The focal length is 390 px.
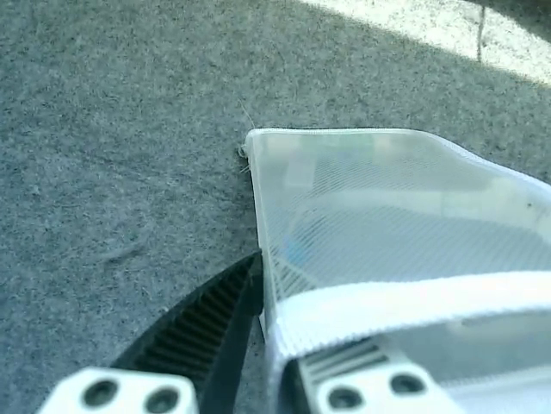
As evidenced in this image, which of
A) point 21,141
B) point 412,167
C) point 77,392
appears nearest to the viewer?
point 77,392

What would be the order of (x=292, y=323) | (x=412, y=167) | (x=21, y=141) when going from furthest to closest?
1. (x=21, y=141)
2. (x=412, y=167)
3. (x=292, y=323)

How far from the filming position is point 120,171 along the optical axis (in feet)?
0.894

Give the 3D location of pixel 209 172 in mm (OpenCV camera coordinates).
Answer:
(-46, -25, 275)

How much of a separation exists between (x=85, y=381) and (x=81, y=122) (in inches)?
9.53

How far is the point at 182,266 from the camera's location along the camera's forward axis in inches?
10.48

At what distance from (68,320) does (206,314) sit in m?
0.198

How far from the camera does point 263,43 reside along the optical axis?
0.288 meters

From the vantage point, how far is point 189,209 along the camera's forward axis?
0.890 feet

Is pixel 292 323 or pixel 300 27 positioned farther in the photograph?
pixel 300 27

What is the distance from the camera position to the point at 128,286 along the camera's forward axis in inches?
10.36

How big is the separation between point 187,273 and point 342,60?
0.624 feet

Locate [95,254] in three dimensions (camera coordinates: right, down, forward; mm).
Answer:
(-122, 32, 265)

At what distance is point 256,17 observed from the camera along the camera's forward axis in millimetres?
291

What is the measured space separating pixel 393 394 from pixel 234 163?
219 millimetres

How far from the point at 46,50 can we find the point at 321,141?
20.8 cm

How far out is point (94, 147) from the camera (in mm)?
274

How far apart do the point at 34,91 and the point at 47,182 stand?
66 mm

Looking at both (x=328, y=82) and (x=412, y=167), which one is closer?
(x=412, y=167)

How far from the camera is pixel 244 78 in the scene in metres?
0.284

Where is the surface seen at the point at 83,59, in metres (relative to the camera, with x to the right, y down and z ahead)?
(-0.138, -0.106, 0.281)

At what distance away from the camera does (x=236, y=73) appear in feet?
0.934

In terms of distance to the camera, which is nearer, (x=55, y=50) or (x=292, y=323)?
(x=292, y=323)
